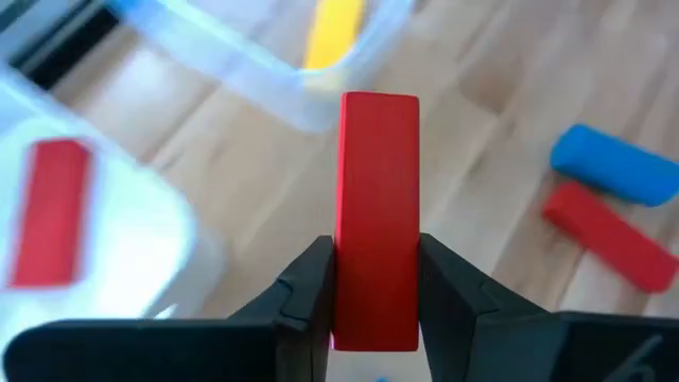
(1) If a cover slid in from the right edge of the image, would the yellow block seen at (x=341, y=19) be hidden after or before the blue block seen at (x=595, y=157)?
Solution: after
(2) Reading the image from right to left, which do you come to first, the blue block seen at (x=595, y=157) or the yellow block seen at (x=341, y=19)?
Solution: the blue block
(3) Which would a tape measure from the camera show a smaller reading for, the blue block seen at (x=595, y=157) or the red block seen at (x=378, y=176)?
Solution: the red block
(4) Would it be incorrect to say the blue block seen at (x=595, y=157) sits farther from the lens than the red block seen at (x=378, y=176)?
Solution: no
